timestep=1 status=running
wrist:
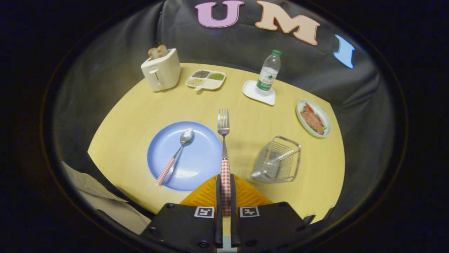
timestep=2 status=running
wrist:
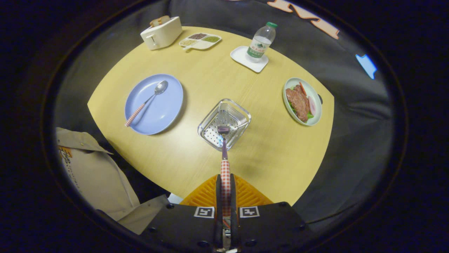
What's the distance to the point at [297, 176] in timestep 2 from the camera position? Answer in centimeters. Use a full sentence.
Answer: The distance from the camera to the point at [297, 176] in timestep 2 is 32.6 cm.
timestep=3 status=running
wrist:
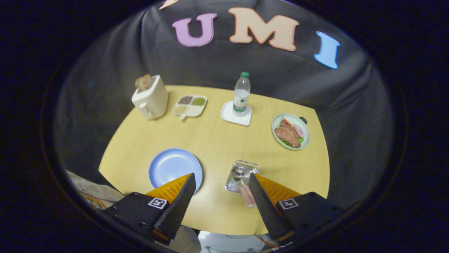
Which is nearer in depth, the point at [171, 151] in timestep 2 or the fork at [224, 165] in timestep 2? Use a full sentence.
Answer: Of the point at [171, 151] in timestep 2 and the fork at [224, 165] in timestep 2, the lower depth value goes to the fork at [224, 165] in timestep 2.
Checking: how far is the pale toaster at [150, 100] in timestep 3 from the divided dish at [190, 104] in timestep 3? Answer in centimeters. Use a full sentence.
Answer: The distance from the pale toaster at [150, 100] in timestep 3 to the divided dish at [190, 104] in timestep 3 is 20.0 cm.
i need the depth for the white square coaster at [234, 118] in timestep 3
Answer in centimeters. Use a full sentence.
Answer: Looking through the camera, the white square coaster at [234, 118] in timestep 3 is about 50.2 cm away.
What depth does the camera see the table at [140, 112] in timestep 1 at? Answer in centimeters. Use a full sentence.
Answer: The camera depth at the table at [140, 112] in timestep 1 is 35.5 cm.
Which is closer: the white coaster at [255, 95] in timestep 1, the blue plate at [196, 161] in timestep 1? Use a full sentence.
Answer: Between the blue plate at [196, 161] in timestep 1 and the white coaster at [255, 95] in timestep 1, the nearer to the camera turns out to be the blue plate.
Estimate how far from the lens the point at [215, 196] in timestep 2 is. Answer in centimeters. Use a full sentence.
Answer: The z-distance from the camera to the point at [215, 196] in timestep 2 is 9.0 cm.
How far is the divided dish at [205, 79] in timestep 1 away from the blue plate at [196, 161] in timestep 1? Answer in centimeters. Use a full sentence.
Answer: As the crow flies, the divided dish at [205, 79] in timestep 1 to the blue plate at [196, 161] in timestep 1 is 38.4 cm.
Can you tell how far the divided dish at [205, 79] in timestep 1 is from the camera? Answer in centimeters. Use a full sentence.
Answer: In camera coordinates, the divided dish at [205, 79] in timestep 1 has a depth of 44.6 cm.
